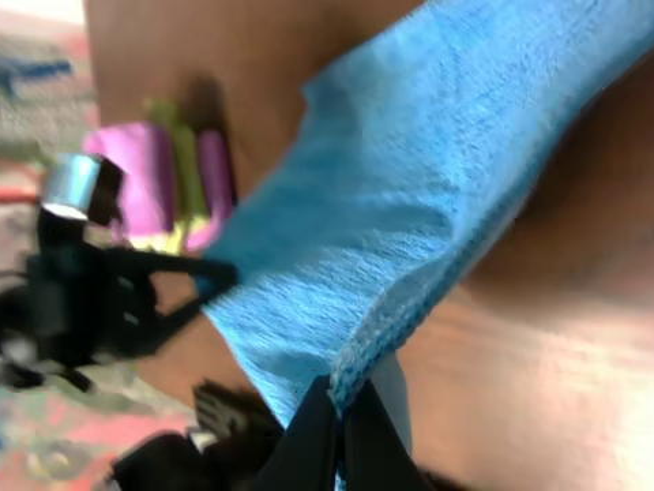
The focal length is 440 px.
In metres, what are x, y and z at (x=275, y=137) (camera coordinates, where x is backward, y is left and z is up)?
(-0.442, 0.051, 0.108)

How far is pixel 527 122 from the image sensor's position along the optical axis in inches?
9.07

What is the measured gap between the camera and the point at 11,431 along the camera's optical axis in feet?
3.353

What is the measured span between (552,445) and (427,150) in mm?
197

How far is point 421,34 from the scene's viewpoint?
29.2 centimetres

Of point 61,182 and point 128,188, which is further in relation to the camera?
point 128,188

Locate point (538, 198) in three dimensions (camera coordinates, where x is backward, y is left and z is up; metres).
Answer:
(-0.251, -0.122, 0.027)

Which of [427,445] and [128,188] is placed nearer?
[427,445]

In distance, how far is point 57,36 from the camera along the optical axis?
1.087 meters

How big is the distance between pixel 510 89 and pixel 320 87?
0.582 feet

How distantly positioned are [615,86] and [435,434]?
259mm

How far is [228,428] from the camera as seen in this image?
55.9 cm

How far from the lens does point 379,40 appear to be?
321mm

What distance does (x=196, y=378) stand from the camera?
2.259 ft

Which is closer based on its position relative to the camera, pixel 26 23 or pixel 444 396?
pixel 444 396

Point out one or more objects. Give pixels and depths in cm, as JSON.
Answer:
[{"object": "cloth", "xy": [436, 177], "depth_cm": 27.8}]

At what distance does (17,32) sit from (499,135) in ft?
3.998

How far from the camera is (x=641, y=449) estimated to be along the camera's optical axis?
226mm
